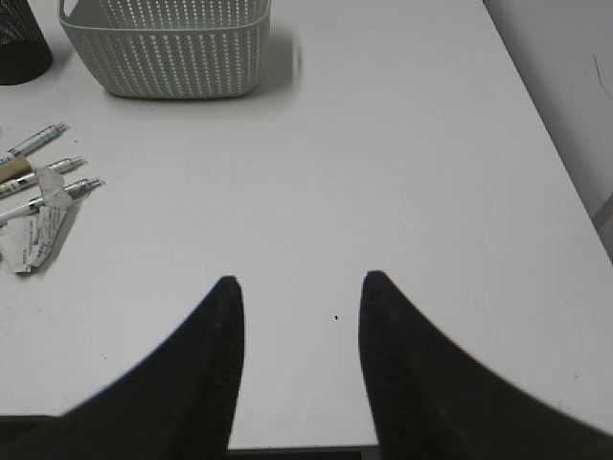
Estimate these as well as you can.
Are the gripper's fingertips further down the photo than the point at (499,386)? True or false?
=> false
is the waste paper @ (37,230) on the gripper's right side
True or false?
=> false
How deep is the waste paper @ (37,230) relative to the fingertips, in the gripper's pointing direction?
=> ~26.6 cm
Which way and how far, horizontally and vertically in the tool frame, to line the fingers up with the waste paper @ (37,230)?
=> 22.2 cm to the left, 10.7 cm down
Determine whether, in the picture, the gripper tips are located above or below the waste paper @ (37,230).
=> below
